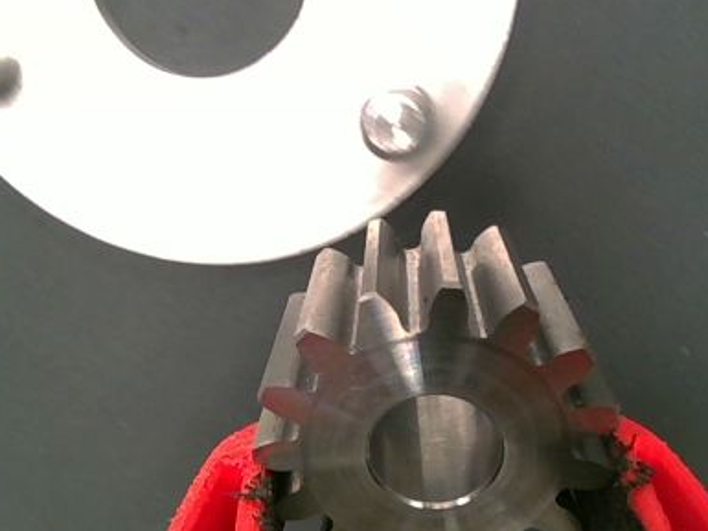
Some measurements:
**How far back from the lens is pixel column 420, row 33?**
around 15.2 centimeters

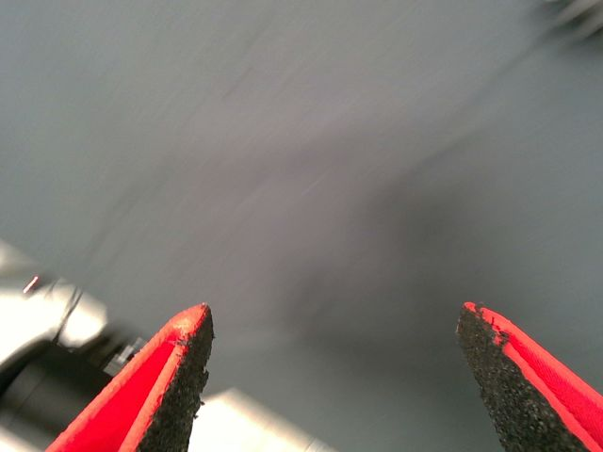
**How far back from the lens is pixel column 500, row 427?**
around 7.9 centimeters

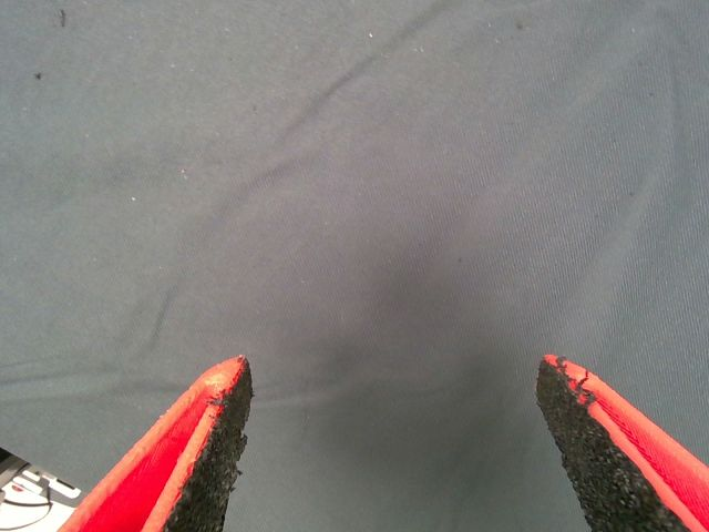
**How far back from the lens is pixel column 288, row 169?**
around 17.2 centimeters

